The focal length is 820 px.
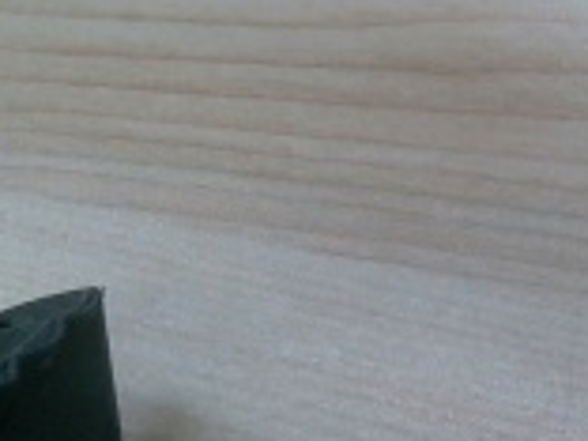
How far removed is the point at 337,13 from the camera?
13.0cm

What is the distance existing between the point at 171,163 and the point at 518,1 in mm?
58

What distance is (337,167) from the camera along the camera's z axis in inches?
4.55

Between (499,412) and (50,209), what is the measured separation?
67 millimetres

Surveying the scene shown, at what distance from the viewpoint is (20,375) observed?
74 mm

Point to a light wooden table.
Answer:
[499, 58]

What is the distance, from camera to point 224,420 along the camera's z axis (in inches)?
3.94

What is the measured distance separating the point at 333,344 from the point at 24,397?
0.040 metres

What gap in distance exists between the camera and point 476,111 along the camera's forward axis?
0.117 metres

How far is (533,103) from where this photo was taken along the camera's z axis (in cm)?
11.6

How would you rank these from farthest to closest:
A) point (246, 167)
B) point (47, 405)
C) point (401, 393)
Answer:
point (246, 167), point (401, 393), point (47, 405)

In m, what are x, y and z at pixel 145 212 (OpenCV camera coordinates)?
(-0.019, -0.001, 0.117)

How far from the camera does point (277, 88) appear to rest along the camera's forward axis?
12.4cm

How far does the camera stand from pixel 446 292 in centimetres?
10.3

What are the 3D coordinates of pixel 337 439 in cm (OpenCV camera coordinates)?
(0.5, 2.6, 9.6)

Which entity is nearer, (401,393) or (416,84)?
(401,393)

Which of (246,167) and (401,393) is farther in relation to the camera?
(246,167)

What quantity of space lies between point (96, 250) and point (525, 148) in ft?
0.196
